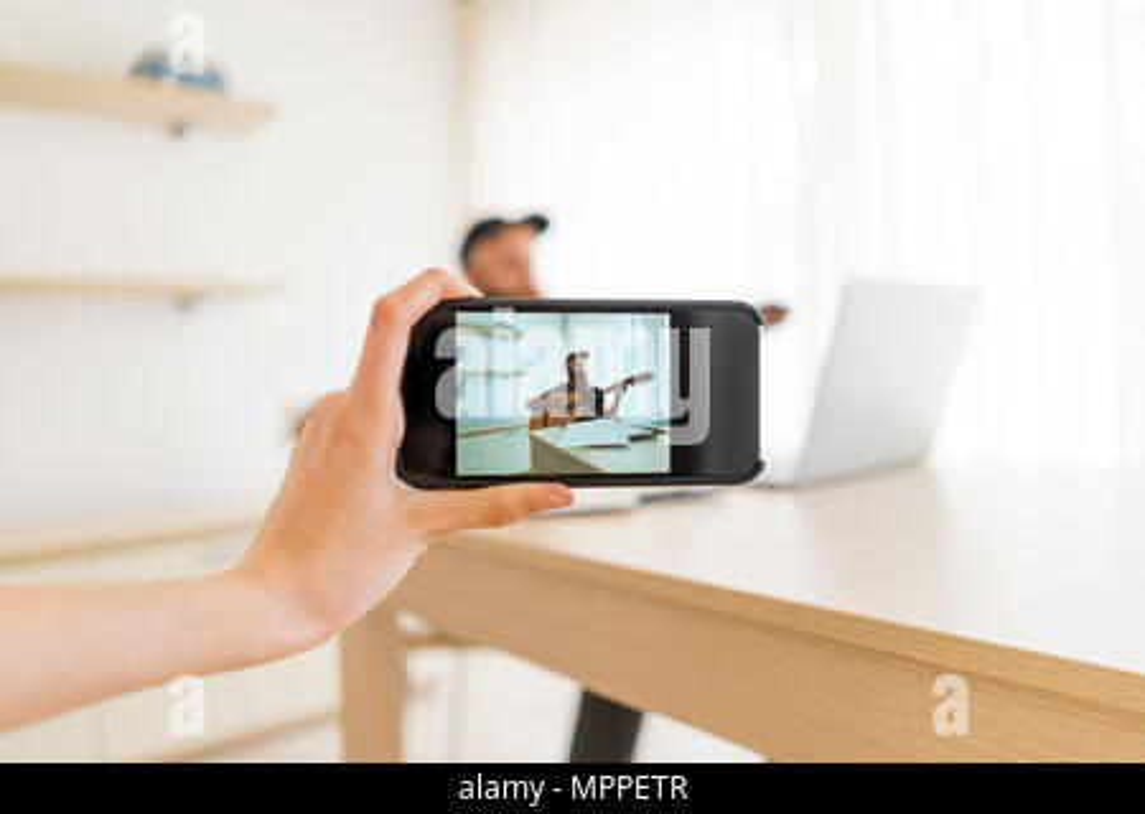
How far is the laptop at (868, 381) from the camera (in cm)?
116.4
